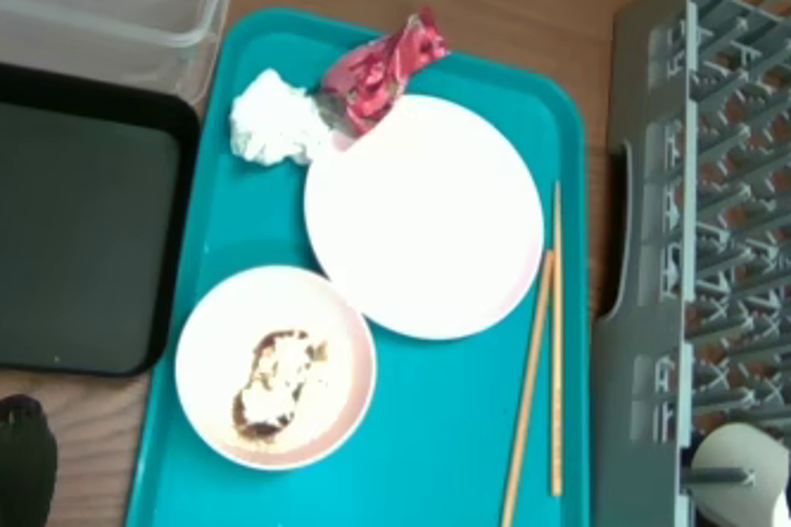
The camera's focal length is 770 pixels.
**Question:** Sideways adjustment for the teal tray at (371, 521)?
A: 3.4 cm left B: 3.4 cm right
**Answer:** A: 3.4 cm left

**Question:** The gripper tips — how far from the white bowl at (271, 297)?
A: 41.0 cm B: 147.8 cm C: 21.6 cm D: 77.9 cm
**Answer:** A: 41.0 cm

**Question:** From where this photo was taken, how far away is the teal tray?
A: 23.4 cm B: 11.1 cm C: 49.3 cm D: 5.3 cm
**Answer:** C: 49.3 cm

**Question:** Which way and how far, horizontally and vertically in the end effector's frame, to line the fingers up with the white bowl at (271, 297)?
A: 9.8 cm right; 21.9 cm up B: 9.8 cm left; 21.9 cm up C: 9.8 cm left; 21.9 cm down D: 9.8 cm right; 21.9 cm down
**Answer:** C: 9.8 cm left; 21.9 cm down

